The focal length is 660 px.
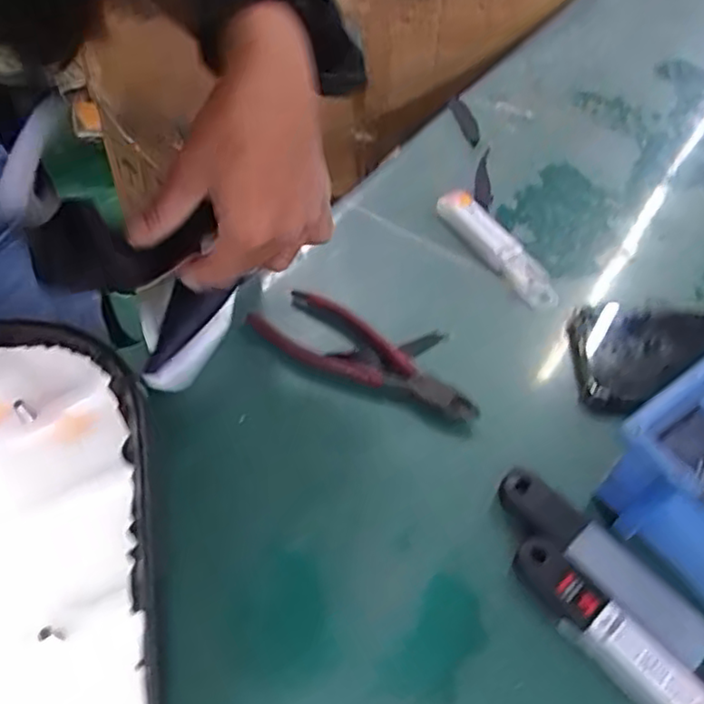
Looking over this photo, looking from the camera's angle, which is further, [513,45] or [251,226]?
[513,45]

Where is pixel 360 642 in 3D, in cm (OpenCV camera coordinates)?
(0.4, 15.0, 34.2)

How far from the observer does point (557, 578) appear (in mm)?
351

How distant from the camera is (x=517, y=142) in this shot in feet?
2.039

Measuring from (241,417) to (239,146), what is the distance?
16.8 cm

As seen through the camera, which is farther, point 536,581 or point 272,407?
point 272,407

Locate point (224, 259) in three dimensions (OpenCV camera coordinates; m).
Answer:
(-0.068, -0.049, 0.353)

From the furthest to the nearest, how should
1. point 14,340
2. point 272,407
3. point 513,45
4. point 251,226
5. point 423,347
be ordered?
point 513,45 > point 423,347 > point 272,407 > point 14,340 > point 251,226

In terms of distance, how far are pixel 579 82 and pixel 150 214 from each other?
0.518 m

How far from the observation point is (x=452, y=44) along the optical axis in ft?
2.325

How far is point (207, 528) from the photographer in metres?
0.369

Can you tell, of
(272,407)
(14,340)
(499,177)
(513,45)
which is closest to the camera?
(14,340)

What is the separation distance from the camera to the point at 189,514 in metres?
0.372

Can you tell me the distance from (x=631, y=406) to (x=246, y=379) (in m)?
0.251

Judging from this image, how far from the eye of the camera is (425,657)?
337mm

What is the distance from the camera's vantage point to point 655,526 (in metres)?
0.354

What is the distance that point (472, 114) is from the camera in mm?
629

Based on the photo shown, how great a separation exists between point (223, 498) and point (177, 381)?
78mm

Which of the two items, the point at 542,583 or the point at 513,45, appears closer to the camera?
the point at 542,583

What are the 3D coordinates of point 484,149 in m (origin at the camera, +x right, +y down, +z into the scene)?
(0.120, -0.182, 0.595)

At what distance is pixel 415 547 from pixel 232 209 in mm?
206

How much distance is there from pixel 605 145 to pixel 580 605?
0.439m

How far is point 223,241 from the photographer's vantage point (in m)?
0.348
